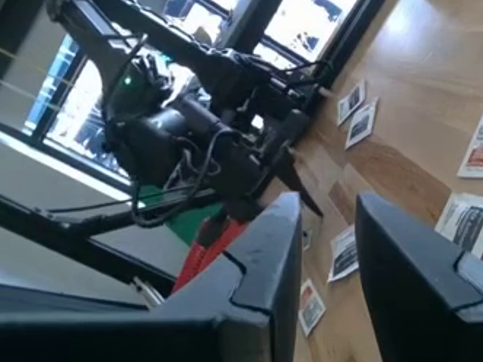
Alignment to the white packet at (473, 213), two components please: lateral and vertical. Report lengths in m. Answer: 0.112 m right and 0.108 m down
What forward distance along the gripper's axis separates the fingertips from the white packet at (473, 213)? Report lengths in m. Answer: 0.183 m
